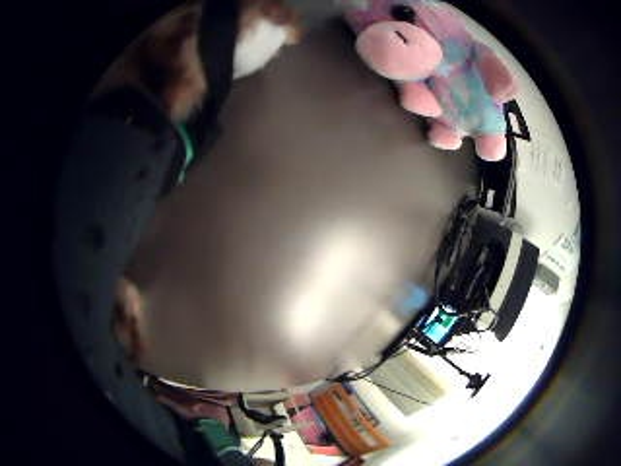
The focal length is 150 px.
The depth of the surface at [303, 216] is 6.2 cm.
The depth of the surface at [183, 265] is 4.5 cm.
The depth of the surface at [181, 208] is 4.0 cm.
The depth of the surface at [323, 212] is 6.6 cm.
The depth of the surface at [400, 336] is 22.7 cm.
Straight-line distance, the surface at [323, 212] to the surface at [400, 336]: 33.8 cm.
